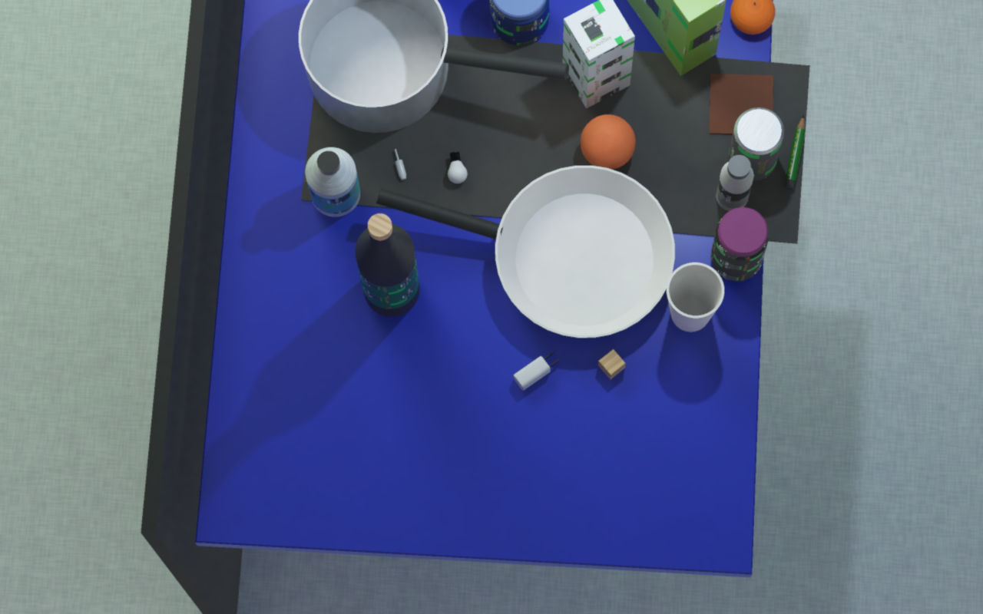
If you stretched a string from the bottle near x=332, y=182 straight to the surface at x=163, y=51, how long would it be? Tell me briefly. About 3.8 ft apart.
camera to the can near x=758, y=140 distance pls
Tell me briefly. Roughly 11.9 ft.
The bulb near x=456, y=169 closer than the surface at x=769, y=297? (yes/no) Yes.
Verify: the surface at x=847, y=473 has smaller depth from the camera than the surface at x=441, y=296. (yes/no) No.
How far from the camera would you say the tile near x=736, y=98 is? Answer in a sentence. I'd estimate 12.4 ft.
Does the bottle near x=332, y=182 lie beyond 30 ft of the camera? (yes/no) No.
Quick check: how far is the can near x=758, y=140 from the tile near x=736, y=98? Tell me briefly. ~0.5 ft
